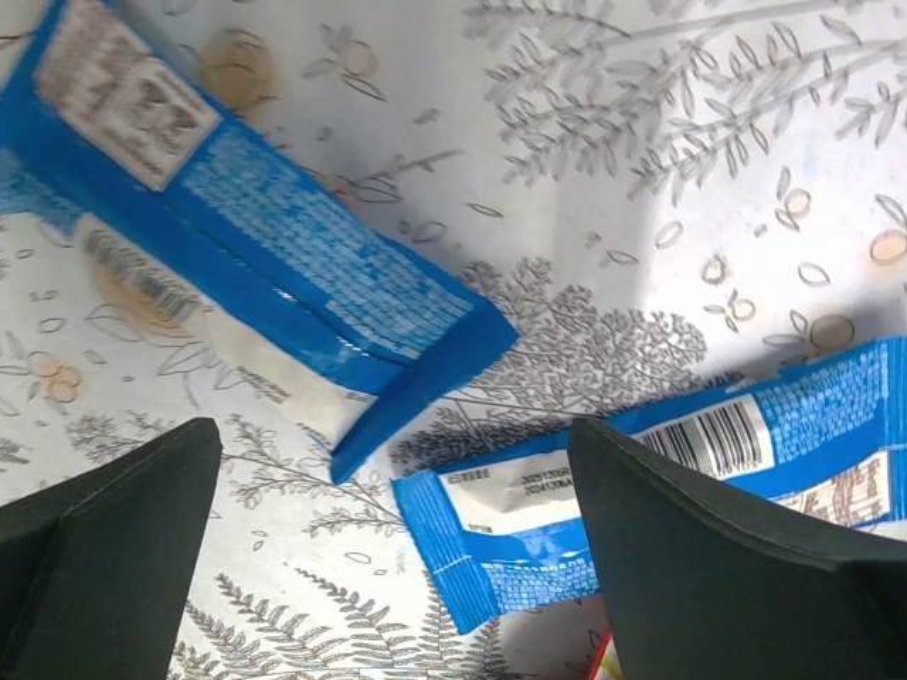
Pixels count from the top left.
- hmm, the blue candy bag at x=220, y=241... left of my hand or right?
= left
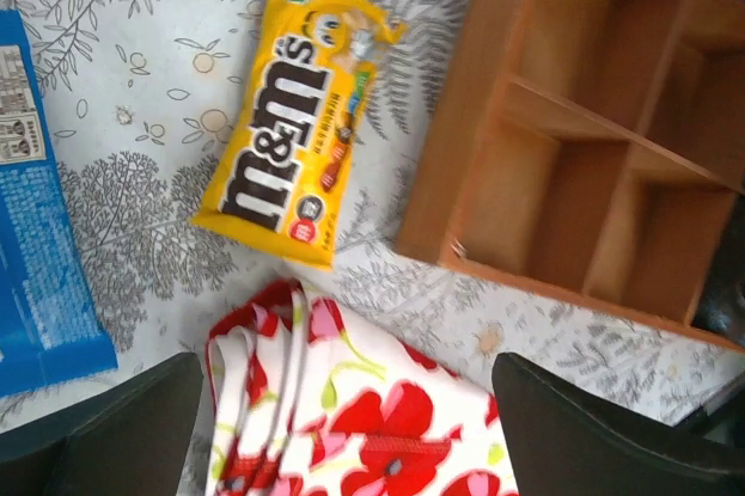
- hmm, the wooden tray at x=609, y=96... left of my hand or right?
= right
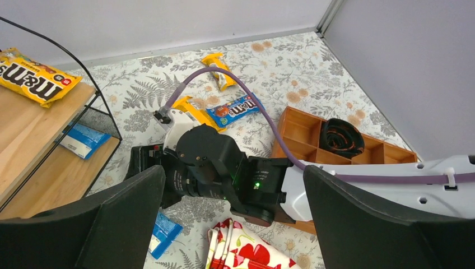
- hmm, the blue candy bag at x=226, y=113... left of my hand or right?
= left
